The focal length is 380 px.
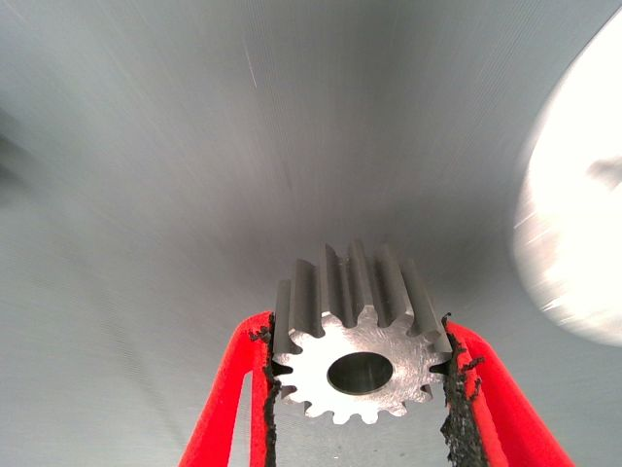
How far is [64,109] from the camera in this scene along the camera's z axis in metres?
0.105

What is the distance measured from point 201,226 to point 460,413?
92 mm

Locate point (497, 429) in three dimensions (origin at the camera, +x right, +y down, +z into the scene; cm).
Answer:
(3.3, 3.5, 6.9)

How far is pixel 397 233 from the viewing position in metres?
0.128

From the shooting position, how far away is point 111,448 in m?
0.186

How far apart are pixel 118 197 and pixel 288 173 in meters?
0.054

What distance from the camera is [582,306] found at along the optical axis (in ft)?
0.457

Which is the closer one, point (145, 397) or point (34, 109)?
point (34, 109)

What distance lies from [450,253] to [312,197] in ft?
0.174

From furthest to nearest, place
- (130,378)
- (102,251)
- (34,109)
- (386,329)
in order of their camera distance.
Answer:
(130,378) → (102,251) → (34,109) → (386,329)

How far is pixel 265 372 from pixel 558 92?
10.6 cm

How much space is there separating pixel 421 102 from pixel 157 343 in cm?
13.1

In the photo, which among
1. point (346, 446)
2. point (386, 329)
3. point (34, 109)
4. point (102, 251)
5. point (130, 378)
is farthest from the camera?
point (346, 446)

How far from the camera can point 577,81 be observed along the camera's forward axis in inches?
3.95

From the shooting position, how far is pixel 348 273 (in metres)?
0.090

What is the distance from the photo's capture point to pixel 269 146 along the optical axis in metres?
0.112

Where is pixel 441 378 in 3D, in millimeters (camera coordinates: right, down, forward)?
(29, 33, 88)

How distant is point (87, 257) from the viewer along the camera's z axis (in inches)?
5.10

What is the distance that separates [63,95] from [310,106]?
68 mm

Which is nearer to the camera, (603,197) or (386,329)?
(386,329)

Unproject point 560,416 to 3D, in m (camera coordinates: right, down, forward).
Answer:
(0.118, 0.087, 0.183)

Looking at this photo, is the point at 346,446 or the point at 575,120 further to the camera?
the point at 346,446

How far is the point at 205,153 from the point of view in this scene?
0.370 feet
